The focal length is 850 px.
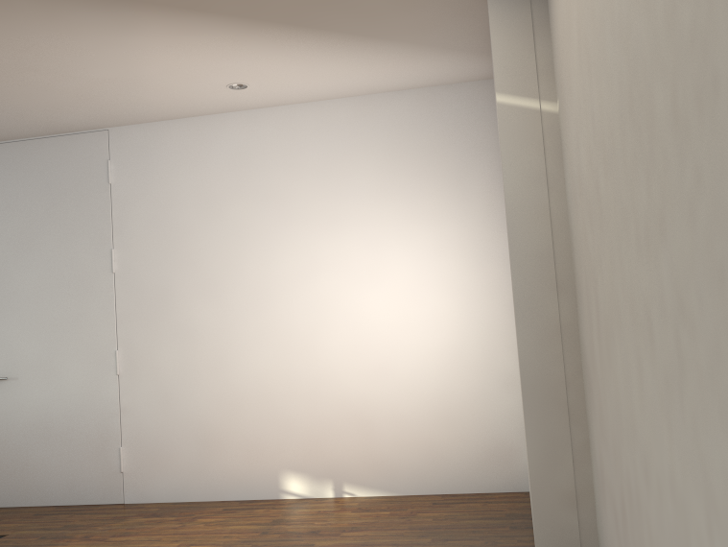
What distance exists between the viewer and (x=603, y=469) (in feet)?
7.93

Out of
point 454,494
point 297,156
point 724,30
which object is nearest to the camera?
point 724,30

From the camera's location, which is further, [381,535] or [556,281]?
[381,535]

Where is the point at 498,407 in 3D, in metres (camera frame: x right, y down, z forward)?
(0.70, 0.70, 4.51)

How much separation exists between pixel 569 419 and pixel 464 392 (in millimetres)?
1686

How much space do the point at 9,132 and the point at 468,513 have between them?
3.38 metres

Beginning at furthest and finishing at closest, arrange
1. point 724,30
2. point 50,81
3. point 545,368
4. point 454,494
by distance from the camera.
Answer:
point 454,494 > point 50,81 > point 545,368 > point 724,30

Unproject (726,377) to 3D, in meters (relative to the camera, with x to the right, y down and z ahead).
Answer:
(0.38, 0.11, 0.91)

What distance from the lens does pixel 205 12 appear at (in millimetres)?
3436

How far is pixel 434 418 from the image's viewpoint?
456 centimetres

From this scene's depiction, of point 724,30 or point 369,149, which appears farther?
point 369,149

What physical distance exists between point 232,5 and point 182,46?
50cm

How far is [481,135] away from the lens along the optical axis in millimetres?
4625

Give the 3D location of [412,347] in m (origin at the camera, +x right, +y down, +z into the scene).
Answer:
(0.26, 0.40, 4.61)

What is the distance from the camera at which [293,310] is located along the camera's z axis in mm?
4737

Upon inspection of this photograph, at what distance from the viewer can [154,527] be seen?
13.5ft

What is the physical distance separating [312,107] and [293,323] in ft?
4.04

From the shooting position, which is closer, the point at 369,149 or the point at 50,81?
the point at 50,81

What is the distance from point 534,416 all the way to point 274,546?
4.37 feet

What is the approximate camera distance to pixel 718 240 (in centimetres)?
89

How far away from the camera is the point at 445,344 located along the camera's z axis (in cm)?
458

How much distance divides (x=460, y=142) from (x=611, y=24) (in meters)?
3.15

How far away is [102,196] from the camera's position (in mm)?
4982
